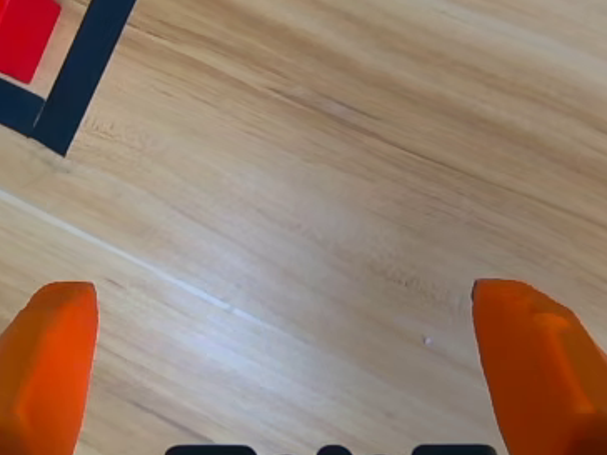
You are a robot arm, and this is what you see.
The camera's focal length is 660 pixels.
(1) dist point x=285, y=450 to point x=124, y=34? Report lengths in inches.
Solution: 8.1
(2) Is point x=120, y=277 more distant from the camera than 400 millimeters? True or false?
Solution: false
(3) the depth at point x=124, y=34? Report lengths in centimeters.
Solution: 30.0
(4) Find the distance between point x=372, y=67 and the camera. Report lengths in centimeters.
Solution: 29.3
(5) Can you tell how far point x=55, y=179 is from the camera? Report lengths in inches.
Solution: 11.9
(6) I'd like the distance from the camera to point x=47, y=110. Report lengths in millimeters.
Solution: 302
